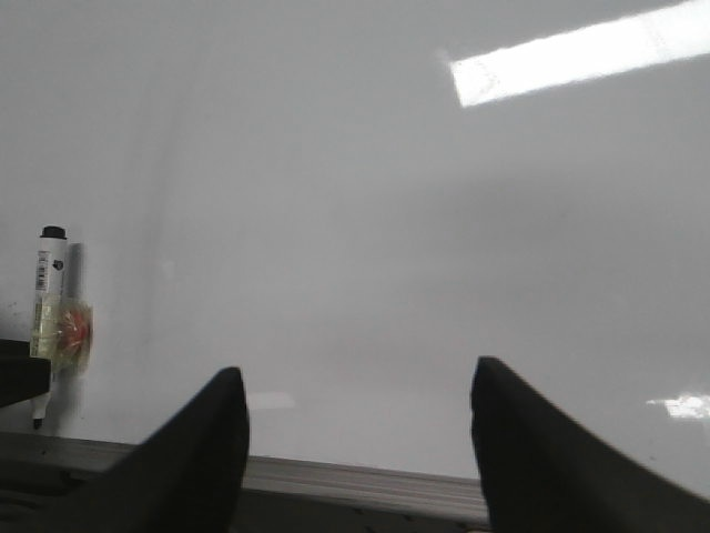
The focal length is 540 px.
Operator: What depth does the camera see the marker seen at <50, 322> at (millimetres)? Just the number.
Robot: 285
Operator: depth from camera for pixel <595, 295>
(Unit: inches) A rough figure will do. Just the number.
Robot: 10
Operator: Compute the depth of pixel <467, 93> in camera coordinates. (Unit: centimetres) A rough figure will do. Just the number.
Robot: 29
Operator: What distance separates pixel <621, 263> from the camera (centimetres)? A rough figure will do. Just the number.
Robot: 26
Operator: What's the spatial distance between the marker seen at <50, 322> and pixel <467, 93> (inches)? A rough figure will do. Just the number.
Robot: 10
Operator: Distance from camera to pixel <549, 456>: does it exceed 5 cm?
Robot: yep
